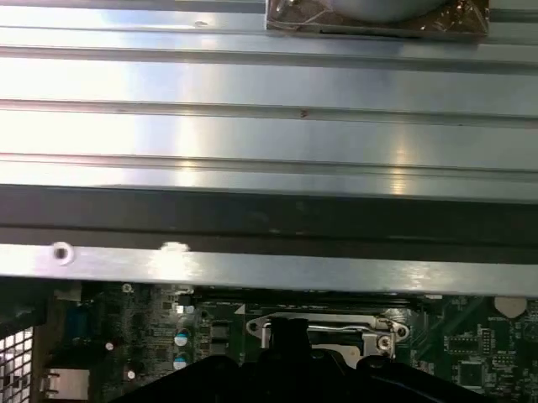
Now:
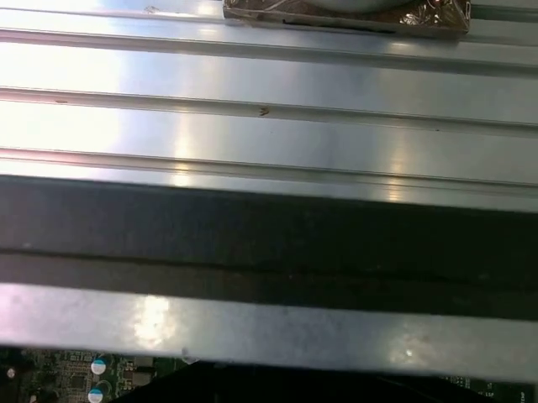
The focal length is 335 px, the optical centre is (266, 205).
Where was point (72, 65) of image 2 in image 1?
[131, 78]
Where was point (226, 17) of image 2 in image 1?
[269, 29]
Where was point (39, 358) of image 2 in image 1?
[127, 335]
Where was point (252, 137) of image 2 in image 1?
[295, 137]
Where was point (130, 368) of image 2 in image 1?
[205, 340]
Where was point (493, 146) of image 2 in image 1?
[510, 137]
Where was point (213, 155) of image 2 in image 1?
[261, 155]
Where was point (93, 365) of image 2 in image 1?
[177, 338]
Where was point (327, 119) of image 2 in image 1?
[361, 119]
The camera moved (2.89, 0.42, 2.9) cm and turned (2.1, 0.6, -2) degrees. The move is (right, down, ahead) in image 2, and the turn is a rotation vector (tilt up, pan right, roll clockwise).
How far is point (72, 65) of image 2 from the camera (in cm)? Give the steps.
In image 1: (131, 78)
Lens distortion: small
With the camera's turn undone = (131, 78) rotated by (-2.1, -0.6, 2) degrees = (133, 87)
Parallax in x = 133 - 72 = 61 px
Pixels from centre = 133 - 266 = -133 px
Depth = (focal length · move right - pixels from centre · move ahead) / parallax = (335 · 2.89 - (-133) · 2.9) / 61 = (968.15 - (-385.7)) / 61 = 1353.85 / 61 = 22.2 cm
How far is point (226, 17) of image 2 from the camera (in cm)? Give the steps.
In image 1: (269, 29)
Lens distortion: small
With the camera's turn undone = (269, 29) rotated by (-2.1, -0.6, 2) degrees = (271, 45)
Parallax in x = 271 - 226 = 45 px
Pixels from centre = 271 - 266 = 5 px
Depth = (focal length · move right - pixels from centre · move ahead) / parallax = (335 · 2.89 - 5 · 2.9) / 45 = (968.15 - 14.5) / 45 = 953.65 / 45 = 21.2 cm
